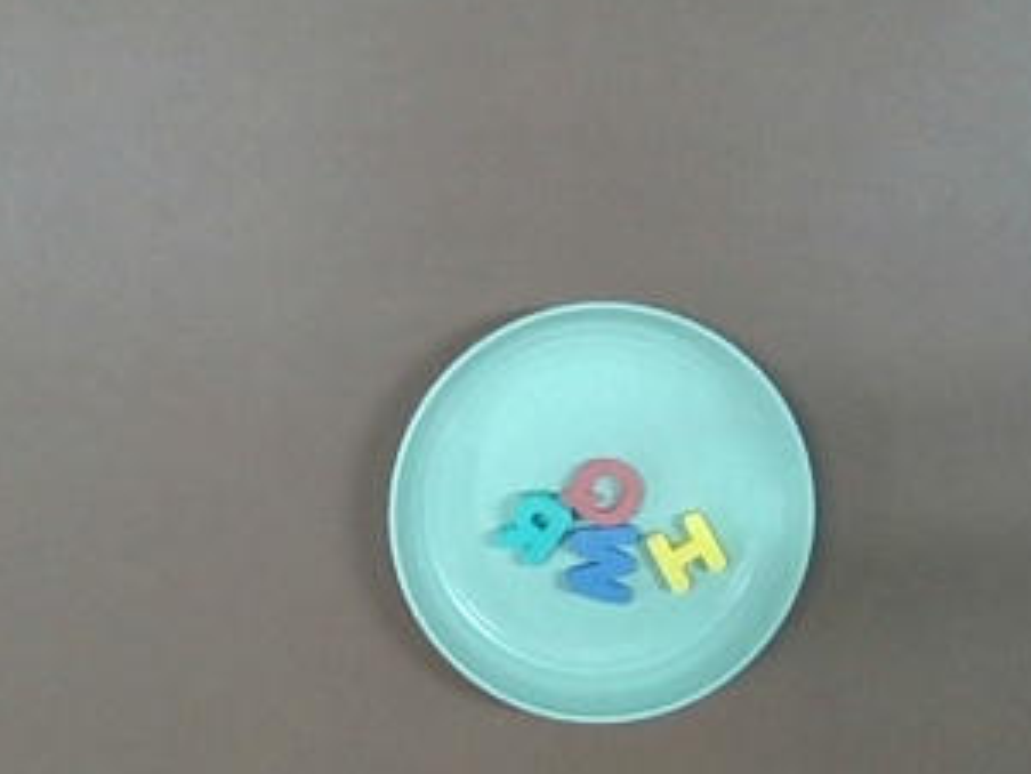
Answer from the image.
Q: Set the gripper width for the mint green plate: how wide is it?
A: About 19.7 centimetres.
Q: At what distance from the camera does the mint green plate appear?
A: About 63.6 centimetres.
